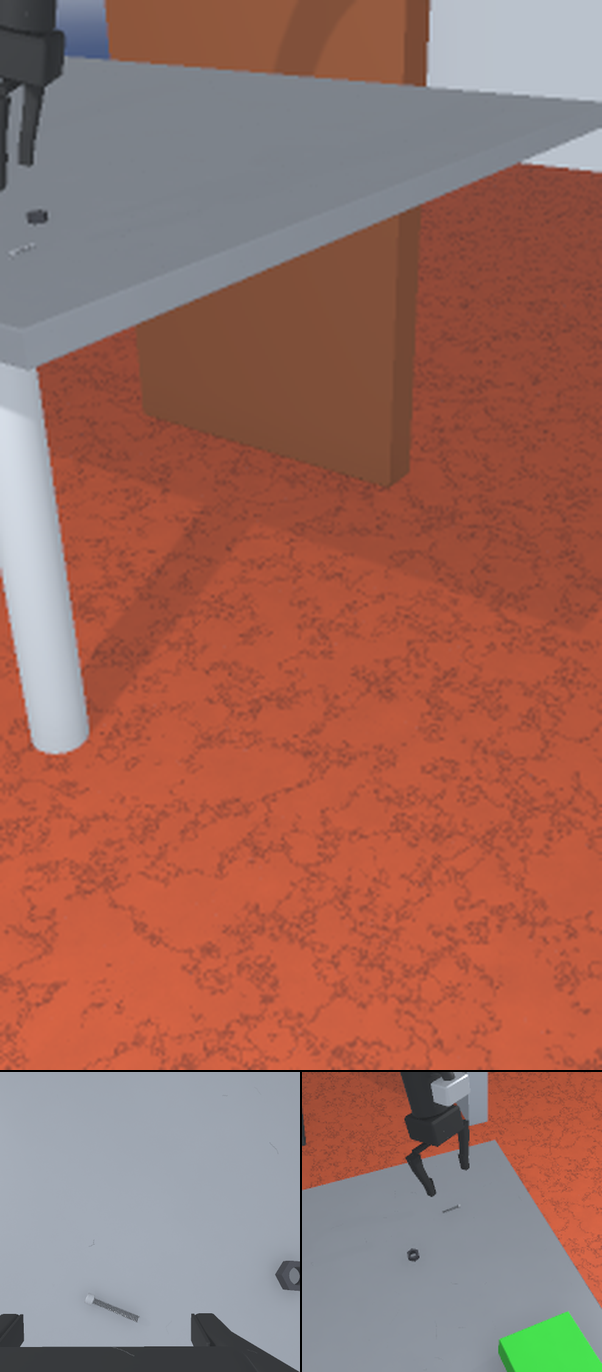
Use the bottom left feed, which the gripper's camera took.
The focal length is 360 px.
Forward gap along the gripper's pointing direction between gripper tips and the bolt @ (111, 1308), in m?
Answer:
0.06
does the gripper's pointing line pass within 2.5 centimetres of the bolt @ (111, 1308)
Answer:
yep
